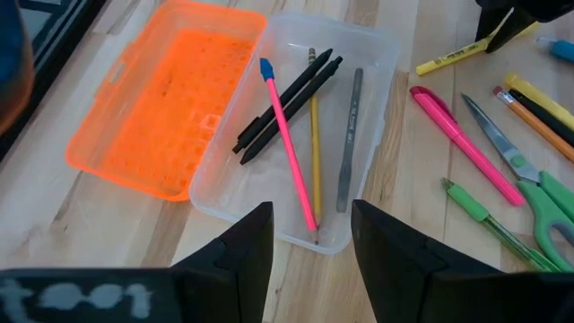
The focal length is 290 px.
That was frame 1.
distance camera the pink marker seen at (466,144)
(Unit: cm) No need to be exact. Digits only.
26
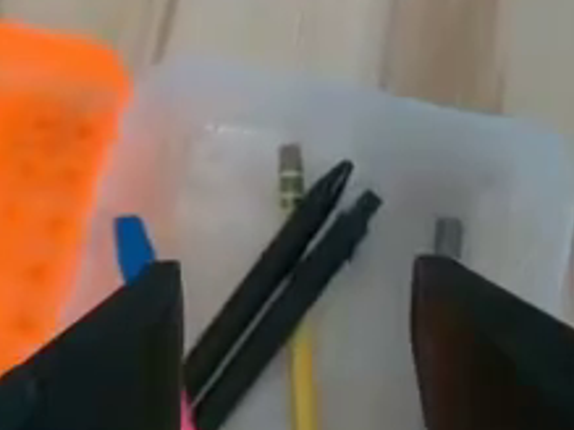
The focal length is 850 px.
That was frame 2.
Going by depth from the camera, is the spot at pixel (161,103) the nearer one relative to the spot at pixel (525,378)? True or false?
false
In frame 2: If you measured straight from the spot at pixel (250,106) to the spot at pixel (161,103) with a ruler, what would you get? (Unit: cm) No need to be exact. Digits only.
3
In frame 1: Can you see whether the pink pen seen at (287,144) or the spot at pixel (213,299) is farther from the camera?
pink pen seen at (287,144)
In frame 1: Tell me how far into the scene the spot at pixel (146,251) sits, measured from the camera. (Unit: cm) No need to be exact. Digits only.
26
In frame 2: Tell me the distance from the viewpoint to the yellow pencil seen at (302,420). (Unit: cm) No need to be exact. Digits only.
26
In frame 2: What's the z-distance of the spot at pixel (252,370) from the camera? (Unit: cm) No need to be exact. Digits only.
25
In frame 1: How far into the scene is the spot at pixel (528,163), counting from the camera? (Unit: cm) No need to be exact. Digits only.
25
